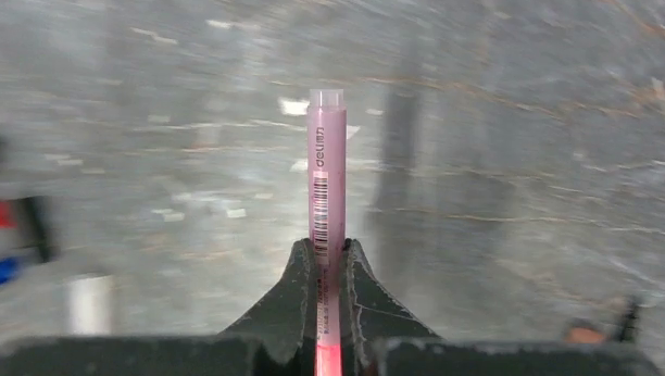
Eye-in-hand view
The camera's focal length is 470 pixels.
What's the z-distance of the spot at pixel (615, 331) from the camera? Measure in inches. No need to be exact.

Approx. 6 in

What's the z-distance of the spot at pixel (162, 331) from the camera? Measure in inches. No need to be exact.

Approx. 9 in

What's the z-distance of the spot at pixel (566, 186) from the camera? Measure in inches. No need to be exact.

Approx. 6 in

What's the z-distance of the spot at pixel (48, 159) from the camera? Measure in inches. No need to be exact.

Approx. 9 in

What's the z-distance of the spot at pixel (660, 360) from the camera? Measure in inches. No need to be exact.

Approx. 6 in

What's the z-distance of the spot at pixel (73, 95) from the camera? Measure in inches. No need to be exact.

Approx. 9 in

